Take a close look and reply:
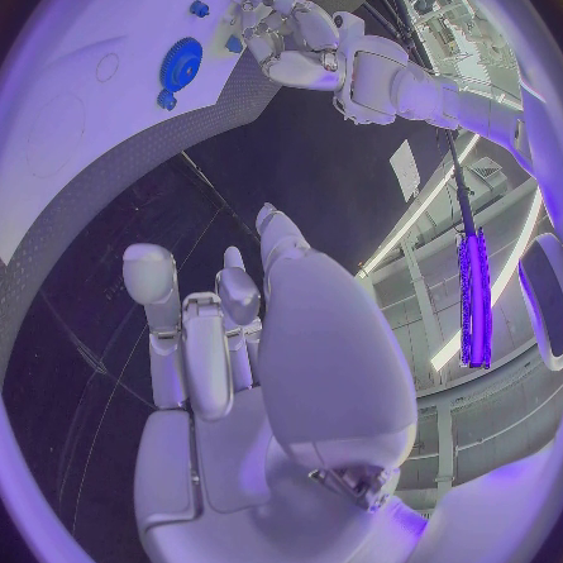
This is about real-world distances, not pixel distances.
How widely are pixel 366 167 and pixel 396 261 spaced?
2.42 meters

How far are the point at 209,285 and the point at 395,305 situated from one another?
9.600 ft

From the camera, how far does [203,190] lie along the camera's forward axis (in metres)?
0.79

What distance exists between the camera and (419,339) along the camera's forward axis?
2.01m

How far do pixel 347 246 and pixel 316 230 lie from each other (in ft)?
0.84

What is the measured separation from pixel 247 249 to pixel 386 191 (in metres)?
0.99

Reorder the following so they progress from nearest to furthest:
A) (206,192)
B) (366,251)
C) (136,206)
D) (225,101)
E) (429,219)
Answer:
(225,101)
(136,206)
(206,192)
(366,251)
(429,219)

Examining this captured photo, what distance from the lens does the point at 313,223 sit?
1.05 metres

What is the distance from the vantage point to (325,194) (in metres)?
0.97

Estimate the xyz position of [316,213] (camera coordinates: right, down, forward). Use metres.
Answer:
(0.222, -0.343, 1.022)

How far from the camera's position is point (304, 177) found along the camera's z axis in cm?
92.2

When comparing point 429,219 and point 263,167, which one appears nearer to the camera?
point 263,167

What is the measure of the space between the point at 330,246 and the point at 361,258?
10.98 inches

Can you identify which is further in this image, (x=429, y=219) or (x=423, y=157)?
(x=429, y=219)

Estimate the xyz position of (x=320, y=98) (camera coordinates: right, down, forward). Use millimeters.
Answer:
(215, -815, 721)

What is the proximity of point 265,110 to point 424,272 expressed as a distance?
9.100ft

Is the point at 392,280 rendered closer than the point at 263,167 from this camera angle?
No

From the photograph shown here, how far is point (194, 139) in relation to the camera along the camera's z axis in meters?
0.31

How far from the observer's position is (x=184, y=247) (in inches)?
27.58

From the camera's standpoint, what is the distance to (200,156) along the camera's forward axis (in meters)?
0.78

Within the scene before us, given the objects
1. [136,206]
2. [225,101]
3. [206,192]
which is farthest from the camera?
[206,192]

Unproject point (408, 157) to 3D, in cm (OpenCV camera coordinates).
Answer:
(88.6, -70.1, 88.0)

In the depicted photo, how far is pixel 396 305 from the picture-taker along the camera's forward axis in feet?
8.24
